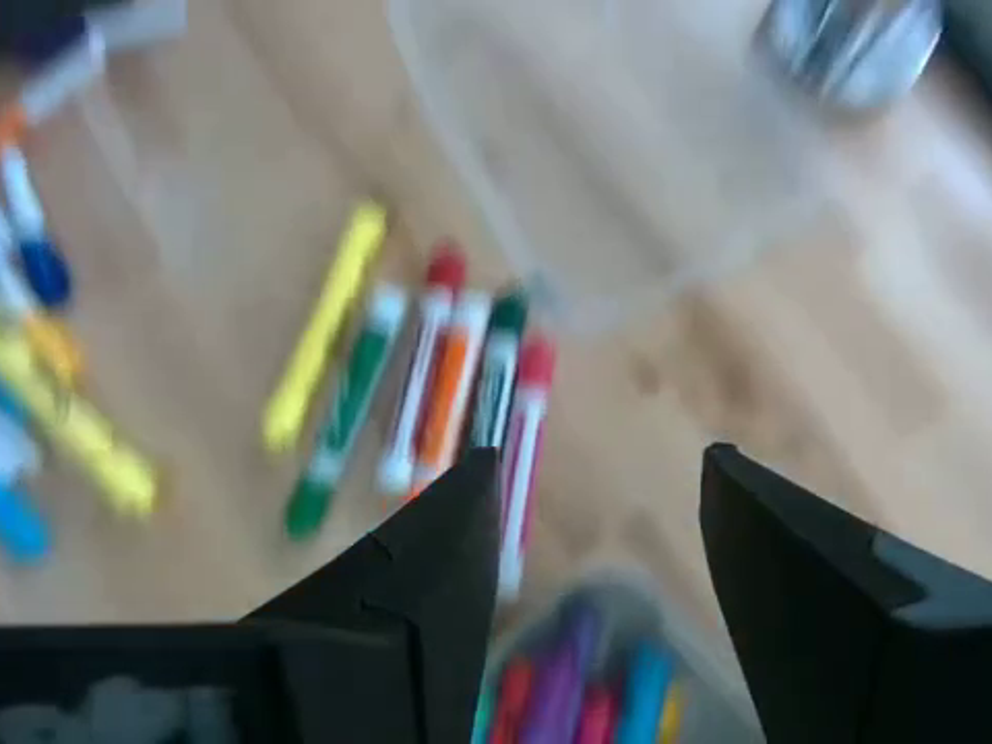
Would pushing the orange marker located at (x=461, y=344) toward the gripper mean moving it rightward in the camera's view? Yes
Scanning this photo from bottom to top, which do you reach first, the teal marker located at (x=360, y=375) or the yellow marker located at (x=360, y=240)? The teal marker
